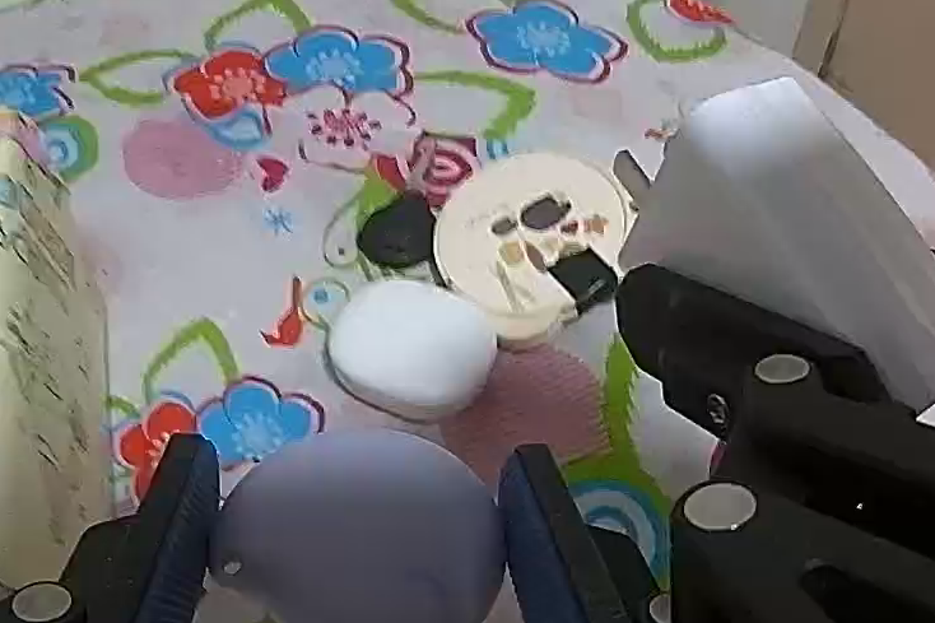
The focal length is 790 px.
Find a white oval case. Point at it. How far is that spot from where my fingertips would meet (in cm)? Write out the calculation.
Where the fingertips would meet: at (350, 459), depth ~ 13.1 cm
White oval case: at (412, 349), depth ~ 25.0 cm
Forward = object depth - fingertip depth = 25.0 - 13.1 = 11.9 cm
Right of the fingertips ~ 2.0 cm
Down from the fingertips ~ -0.4 cm
Total distance = sqrt(forward**2 + right**2 + down**2) = sqrt(11.9**2 + 2.0**2 + (-0.4)**2) = 12.1 cm
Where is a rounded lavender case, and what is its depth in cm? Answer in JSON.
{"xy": [364, 543], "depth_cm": 10.6}
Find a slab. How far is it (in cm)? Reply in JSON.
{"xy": [789, 213], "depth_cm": 9.8}
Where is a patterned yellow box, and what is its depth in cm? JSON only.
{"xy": [40, 284], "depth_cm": 19.9}
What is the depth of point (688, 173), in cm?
11.1
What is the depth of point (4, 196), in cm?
19.2
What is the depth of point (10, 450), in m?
0.148
